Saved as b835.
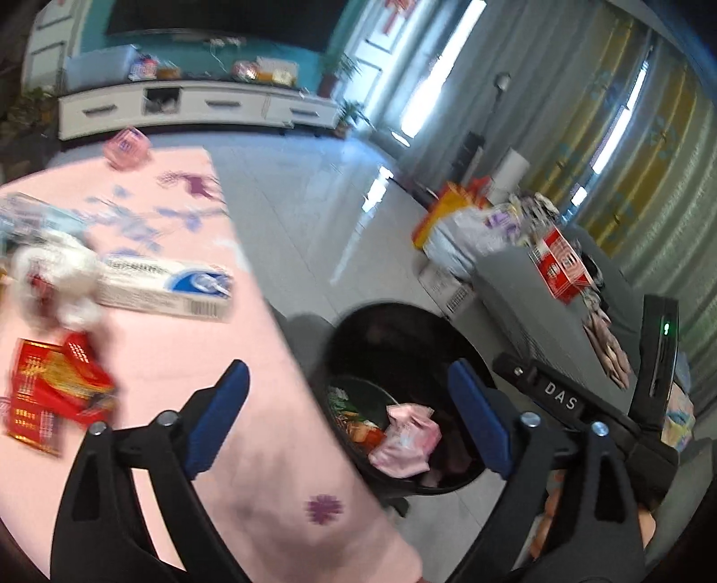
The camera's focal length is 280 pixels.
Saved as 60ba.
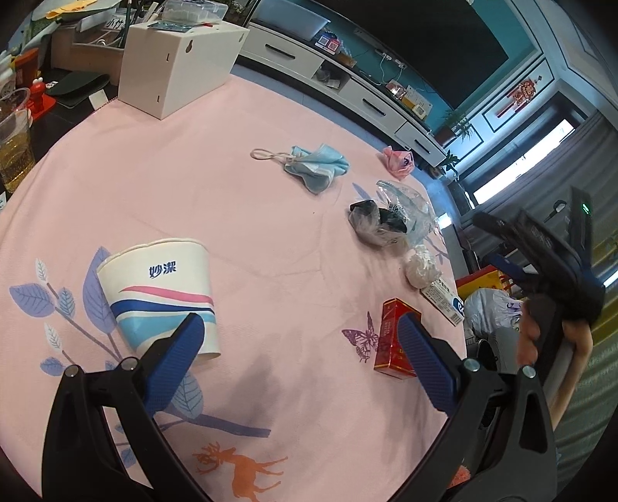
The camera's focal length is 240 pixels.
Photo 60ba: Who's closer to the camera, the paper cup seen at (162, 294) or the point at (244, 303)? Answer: the paper cup seen at (162, 294)
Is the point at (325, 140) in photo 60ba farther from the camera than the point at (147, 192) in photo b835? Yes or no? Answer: yes
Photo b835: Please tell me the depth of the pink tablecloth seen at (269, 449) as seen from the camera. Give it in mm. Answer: 175 mm
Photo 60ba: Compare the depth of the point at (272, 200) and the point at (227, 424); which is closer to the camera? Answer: the point at (227, 424)
